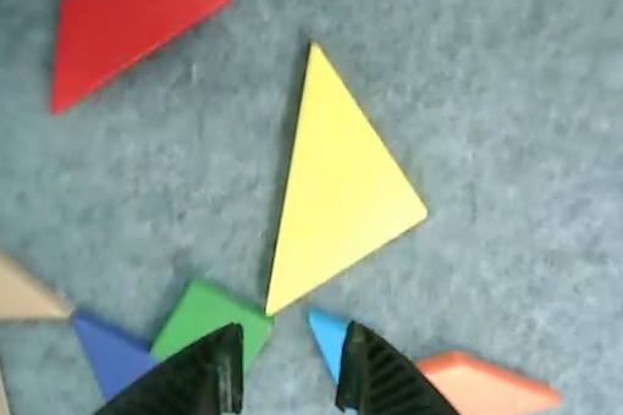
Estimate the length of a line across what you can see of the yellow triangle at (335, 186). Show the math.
True size ≈ 4.6 cm
Opposite edges: (287, 178), (421, 201)
Apparent size = √((421 - 287)² + (201 - 178)²) = 136 px
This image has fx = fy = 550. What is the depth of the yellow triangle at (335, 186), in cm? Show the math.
Depth = focal length × true size / apparent size = 550 × 4.6 / 136 = 18.6 cm
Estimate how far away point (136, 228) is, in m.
0.201
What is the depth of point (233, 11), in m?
0.176
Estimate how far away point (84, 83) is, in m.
0.175
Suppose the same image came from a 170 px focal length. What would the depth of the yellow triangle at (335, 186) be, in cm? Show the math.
Depth = focal length × true size / apparent size = 170 × 4.6 / 136 = 5.7 cm
